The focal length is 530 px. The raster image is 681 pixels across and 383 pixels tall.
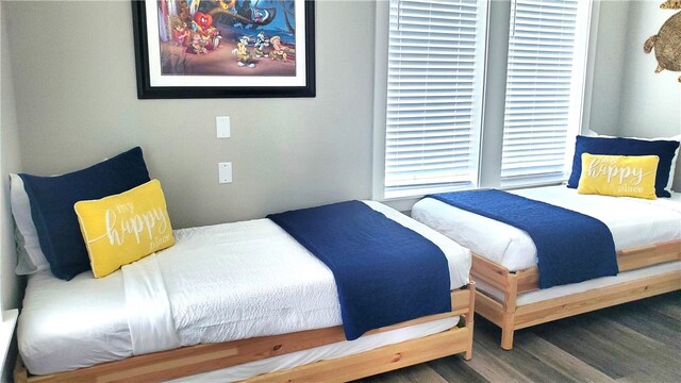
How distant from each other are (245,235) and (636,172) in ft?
8.25

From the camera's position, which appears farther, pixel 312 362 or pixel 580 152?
pixel 580 152

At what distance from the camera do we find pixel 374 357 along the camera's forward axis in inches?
89.9

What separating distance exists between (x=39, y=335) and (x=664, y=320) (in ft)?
10.3

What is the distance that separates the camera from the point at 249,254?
2346 mm

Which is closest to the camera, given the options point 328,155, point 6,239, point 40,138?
point 6,239

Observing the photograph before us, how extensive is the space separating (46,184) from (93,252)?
35cm

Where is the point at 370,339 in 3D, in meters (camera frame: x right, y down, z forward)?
(0.13, 0.64, 2.26)

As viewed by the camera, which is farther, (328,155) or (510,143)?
(510,143)

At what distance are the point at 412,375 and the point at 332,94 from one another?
62.0 inches

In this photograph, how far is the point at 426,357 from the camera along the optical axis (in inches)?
95.0

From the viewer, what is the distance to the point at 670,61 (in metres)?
3.68

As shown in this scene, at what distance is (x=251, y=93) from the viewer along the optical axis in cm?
282

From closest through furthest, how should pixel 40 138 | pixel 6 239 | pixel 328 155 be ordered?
pixel 6 239
pixel 40 138
pixel 328 155

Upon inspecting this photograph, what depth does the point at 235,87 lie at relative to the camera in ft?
9.10

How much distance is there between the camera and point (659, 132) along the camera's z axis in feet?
12.5

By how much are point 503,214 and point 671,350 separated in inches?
41.9

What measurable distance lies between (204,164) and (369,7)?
1284 mm

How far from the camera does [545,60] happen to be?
145 inches

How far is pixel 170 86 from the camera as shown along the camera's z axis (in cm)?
264

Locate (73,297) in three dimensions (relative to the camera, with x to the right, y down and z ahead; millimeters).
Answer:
(-974, 387, 1932)

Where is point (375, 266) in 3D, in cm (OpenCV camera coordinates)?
(14, 31, 220)
